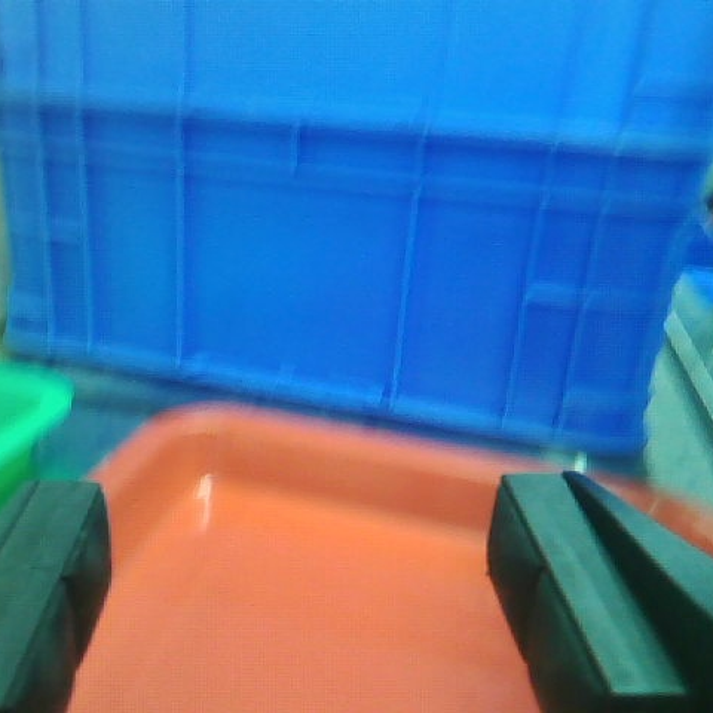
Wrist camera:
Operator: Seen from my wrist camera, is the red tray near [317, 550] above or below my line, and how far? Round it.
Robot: Approximately 13 cm down.
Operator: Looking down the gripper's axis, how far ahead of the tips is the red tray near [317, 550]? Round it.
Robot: 15 cm along the approach axis.
